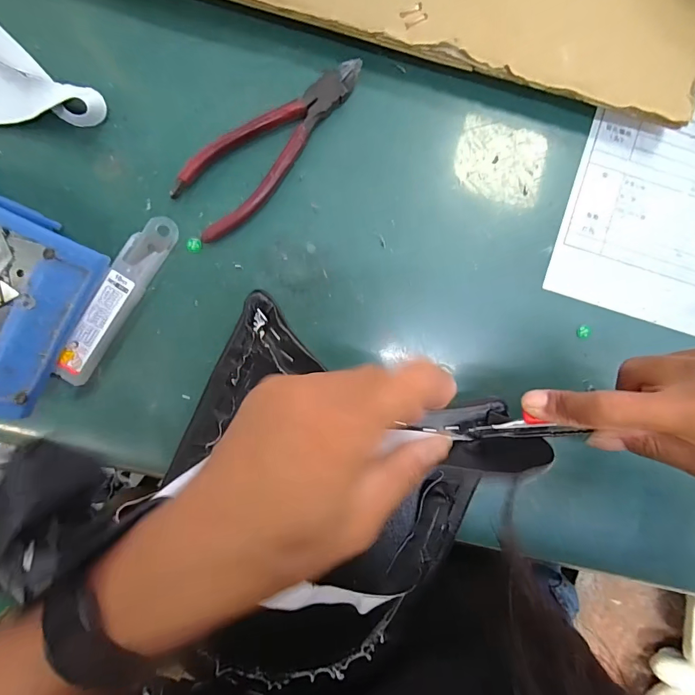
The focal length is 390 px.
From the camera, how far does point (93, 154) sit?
27.3 centimetres

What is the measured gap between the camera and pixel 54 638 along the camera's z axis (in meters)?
0.142

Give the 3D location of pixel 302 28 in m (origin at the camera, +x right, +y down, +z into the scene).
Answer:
(-0.030, -0.216, 0.267)

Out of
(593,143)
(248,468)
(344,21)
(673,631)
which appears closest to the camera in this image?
(248,468)

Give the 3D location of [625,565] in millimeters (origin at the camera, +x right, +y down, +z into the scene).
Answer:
(208, 163, 291)

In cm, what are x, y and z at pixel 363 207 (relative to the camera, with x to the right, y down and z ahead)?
(1.2, -9.9, 27.8)

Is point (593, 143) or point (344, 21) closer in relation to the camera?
point (344, 21)

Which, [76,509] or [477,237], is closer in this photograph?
[76,509]

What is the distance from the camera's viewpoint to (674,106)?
264mm

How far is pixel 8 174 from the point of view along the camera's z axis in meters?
0.272

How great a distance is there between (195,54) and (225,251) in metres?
0.136

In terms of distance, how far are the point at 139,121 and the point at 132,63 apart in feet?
0.124

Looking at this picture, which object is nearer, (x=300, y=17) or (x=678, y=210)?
(x=300, y=17)

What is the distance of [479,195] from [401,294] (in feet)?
0.297

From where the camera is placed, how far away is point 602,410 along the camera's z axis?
17.7 cm

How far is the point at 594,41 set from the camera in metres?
0.263

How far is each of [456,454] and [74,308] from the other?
0.831ft

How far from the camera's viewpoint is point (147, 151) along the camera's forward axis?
0.915ft

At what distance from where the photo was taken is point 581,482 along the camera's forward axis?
0.285 metres

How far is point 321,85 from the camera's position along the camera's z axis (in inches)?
10.53

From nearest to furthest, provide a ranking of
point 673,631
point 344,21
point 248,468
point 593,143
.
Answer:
point 248,468, point 344,21, point 593,143, point 673,631

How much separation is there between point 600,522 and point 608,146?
0.274 m

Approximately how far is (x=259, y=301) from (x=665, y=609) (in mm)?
777
